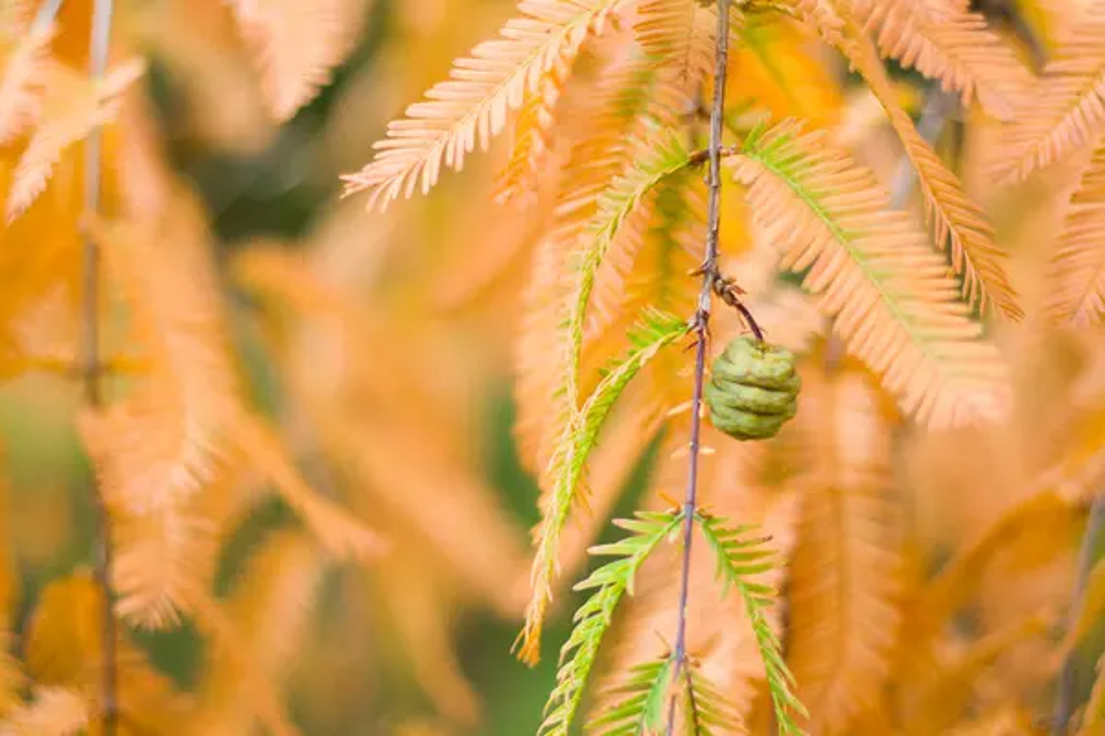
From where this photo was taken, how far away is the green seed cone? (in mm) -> 301
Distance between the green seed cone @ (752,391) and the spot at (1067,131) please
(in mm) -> 93
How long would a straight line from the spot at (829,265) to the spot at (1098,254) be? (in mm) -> 65
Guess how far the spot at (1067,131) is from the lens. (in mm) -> 334
